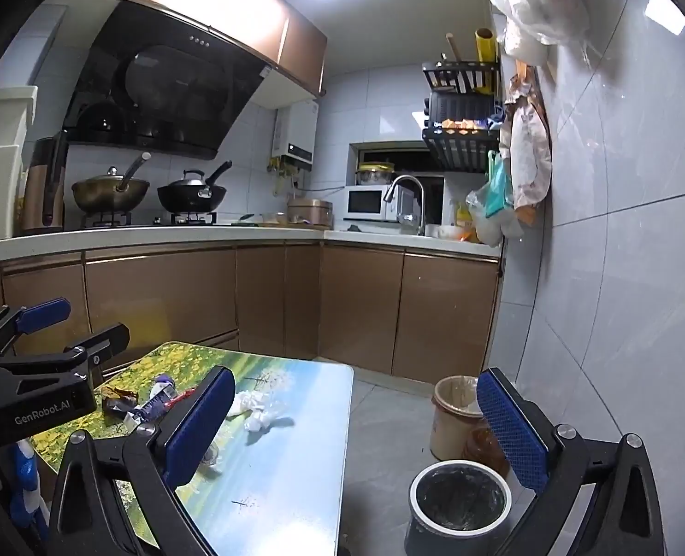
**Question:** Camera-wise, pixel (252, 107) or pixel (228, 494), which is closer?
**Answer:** pixel (228, 494)

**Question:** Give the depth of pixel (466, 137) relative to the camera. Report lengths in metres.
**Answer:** ~1.09 m

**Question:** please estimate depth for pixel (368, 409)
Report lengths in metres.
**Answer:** ~1.23 m

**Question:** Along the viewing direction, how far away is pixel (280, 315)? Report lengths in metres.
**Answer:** ~1.27 m

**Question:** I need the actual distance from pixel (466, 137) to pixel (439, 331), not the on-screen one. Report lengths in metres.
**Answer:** ~0.92 m

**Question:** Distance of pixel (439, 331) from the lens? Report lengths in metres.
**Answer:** ~1.27 m

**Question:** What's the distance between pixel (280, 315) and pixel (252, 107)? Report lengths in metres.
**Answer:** ~1.36 m

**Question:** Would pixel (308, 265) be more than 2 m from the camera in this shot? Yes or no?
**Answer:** no

